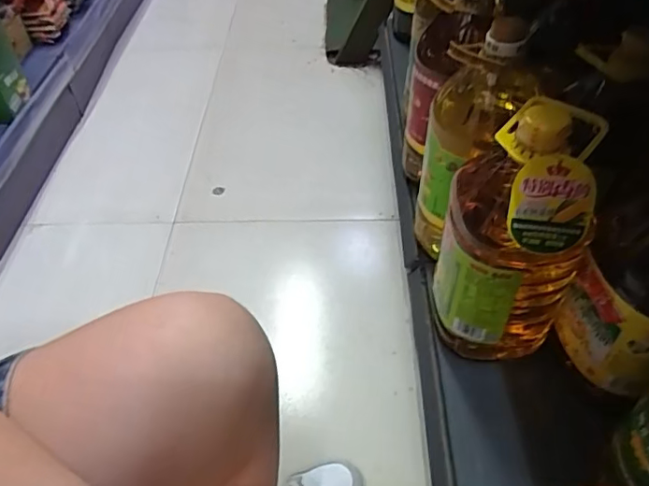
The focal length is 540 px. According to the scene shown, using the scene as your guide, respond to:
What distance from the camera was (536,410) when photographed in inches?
26.93

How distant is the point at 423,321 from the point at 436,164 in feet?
0.799

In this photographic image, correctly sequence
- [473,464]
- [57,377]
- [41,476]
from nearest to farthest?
[41,476]
[57,377]
[473,464]

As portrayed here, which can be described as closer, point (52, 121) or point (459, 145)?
point (459, 145)

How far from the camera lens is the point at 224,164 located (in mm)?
1306

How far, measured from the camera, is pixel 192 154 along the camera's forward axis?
1.373 meters

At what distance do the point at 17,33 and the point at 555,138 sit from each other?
4.474 feet

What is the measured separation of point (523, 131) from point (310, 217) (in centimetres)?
65.2

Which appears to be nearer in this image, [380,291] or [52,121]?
[380,291]

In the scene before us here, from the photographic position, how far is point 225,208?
1.205 meters

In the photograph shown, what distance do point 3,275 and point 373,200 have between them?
85.0 cm

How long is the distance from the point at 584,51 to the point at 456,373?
44.3 centimetres

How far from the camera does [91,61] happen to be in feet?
5.227

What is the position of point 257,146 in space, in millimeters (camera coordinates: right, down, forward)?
(-170, -246, 1380)

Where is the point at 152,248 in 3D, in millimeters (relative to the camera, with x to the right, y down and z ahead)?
(-378, 11, 1196)

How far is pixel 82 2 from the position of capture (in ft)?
4.957

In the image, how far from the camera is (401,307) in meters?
1.007

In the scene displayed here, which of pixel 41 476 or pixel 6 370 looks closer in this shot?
pixel 41 476

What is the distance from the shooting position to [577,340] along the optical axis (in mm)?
654

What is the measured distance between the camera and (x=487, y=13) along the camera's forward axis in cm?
74.3

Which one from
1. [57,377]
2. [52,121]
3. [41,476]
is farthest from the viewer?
[52,121]

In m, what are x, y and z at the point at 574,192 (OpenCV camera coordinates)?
(0.245, -0.049, 0.533)

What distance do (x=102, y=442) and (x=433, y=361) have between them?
1.762 ft
